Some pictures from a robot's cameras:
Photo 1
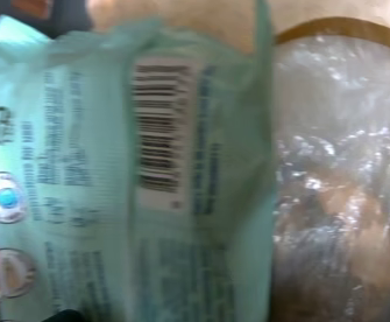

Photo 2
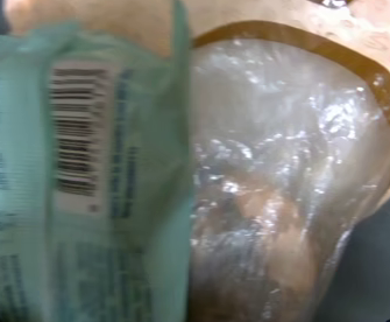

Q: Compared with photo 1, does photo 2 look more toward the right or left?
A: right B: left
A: A
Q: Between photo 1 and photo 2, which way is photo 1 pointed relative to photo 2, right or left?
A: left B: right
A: A
